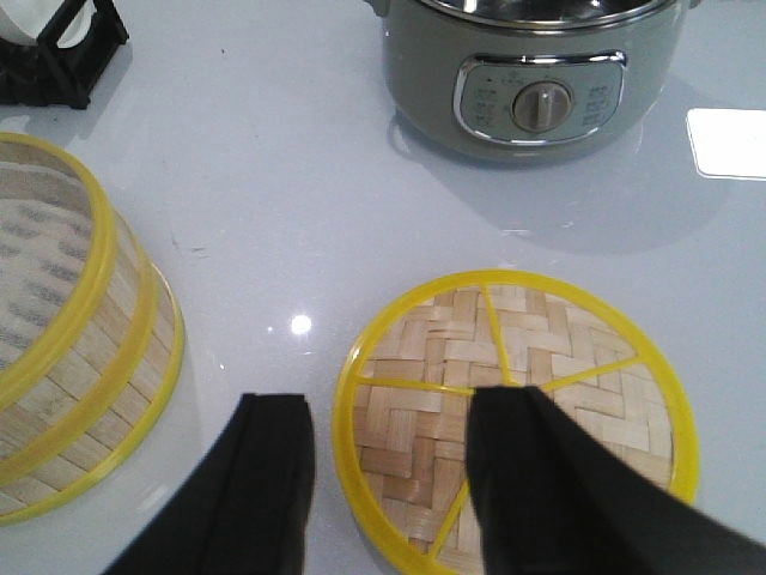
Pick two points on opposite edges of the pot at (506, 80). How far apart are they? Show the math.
Real size ≈ 21.9 cm
Edges: (387, 80), (663, 80)
Size in the image = 663 - 387 = 276 px
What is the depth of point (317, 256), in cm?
47.1
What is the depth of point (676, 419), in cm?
36.0
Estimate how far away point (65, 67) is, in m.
0.556
